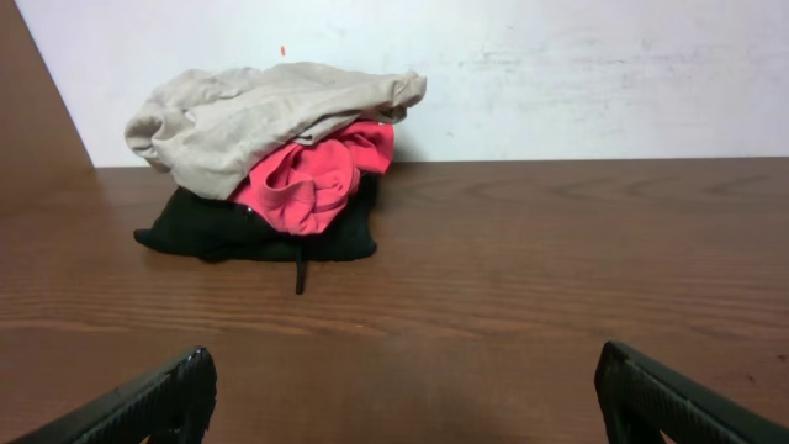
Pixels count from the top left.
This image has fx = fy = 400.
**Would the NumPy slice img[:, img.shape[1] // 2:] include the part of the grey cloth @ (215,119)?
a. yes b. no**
b.

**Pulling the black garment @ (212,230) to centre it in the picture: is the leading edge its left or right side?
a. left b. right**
b.

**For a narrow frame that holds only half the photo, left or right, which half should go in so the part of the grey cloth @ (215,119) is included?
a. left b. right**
a.

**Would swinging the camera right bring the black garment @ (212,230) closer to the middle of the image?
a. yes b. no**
b.

